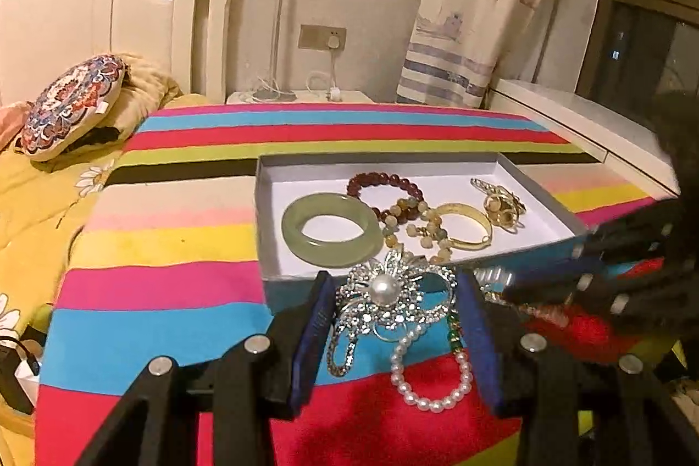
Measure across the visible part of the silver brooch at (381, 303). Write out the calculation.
Real span ≈ 2.8 cm
Opposite edges: (359, 265), (396, 329)
Apparent span = √((396 − 359)² + (329 − 265)²) = 74 px
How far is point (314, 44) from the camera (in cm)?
111.1
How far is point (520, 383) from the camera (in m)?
0.066
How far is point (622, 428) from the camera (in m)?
0.046
